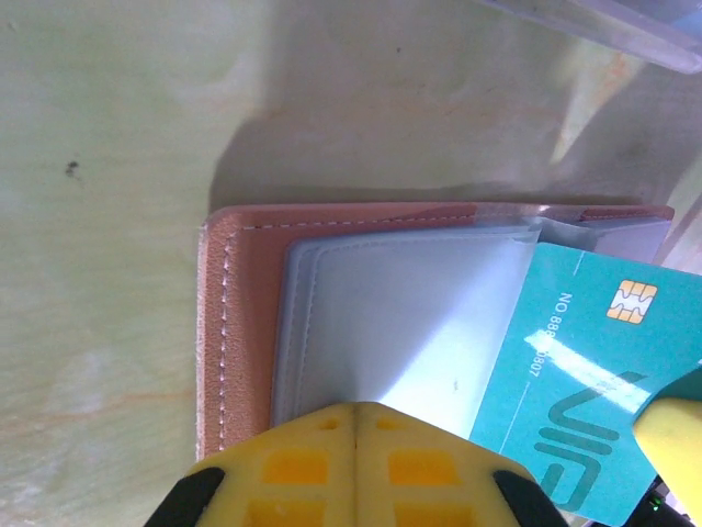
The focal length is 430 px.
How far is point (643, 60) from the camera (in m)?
0.110
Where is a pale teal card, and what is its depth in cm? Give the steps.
Pixel: (603, 332)
Opposite edges: (502, 346), (649, 399)
Size in pixels = √((649 − 502)² + (399 − 346)²) = 156 px
Actual size ≈ 4.0 cm
Depth = focal length × actual size / size in pixels = 430 × 4.0 / 156 = 11.0 cm
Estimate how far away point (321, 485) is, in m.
0.060
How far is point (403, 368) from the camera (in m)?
0.098
